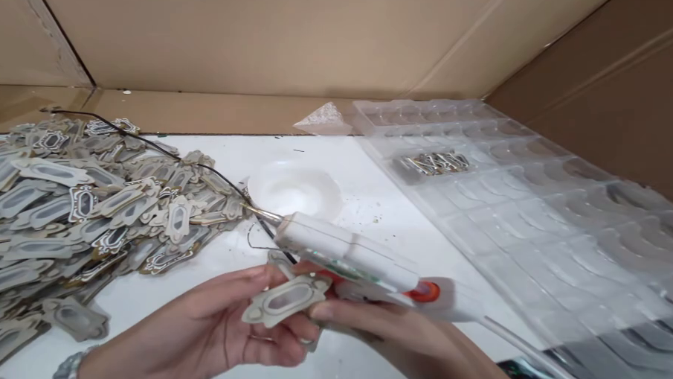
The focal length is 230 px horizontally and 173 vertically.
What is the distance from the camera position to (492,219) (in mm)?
390

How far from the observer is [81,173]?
0.16m

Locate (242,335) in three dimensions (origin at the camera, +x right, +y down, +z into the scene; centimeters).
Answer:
(-6.7, 13.7, 16.7)

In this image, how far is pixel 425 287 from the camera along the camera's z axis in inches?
6.12

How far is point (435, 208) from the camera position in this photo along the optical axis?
0.41m

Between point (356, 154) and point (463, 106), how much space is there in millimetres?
349

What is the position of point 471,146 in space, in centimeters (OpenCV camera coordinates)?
(25.7, -12.0, 55.7)

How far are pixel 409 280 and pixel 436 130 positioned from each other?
45.9 centimetres

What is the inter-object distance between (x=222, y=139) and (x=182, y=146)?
67 millimetres

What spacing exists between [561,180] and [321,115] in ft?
1.40

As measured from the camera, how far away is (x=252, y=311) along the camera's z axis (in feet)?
0.47

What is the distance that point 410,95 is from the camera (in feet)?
2.04

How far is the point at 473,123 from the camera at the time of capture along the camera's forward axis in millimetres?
561

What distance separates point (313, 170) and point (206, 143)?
0.18 metres

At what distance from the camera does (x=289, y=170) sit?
347 mm

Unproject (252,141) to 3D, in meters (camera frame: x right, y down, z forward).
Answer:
(-0.141, -0.109, 0.372)

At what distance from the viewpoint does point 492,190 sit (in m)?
0.45

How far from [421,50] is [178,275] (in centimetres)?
66.0
